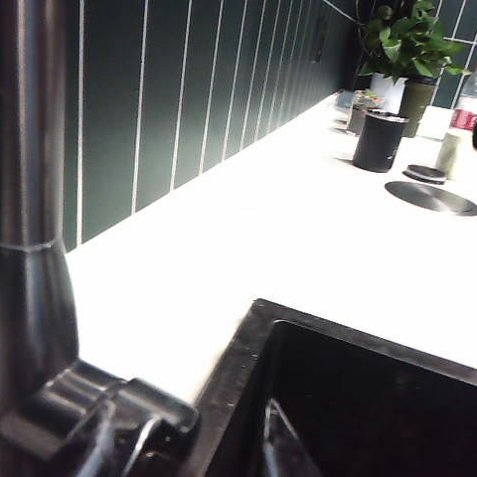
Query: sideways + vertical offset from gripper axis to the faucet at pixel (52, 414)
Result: left 2.3 in, down 2.3 in
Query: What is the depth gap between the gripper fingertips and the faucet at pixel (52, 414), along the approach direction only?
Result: 1.9 in
